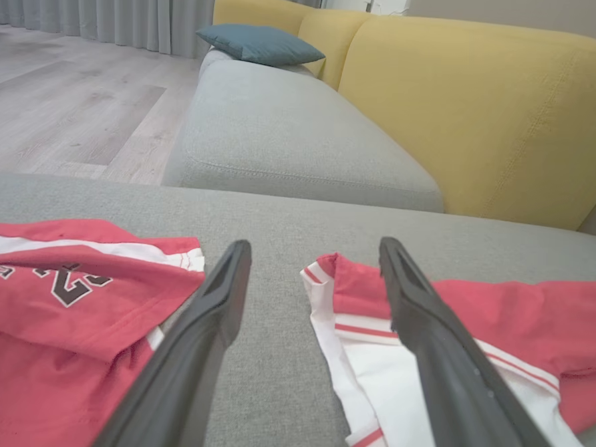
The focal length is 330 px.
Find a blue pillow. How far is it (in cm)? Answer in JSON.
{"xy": [263, 45], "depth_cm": 148.7}
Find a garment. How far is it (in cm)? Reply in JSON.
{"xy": [29, 305], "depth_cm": 16.3}
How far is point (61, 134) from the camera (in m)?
1.21
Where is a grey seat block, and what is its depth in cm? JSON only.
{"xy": [278, 140], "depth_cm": 62.7}
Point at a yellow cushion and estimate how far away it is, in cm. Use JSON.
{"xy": [513, 105], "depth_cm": 60.2}
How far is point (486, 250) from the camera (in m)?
0.40
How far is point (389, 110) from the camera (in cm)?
104.2
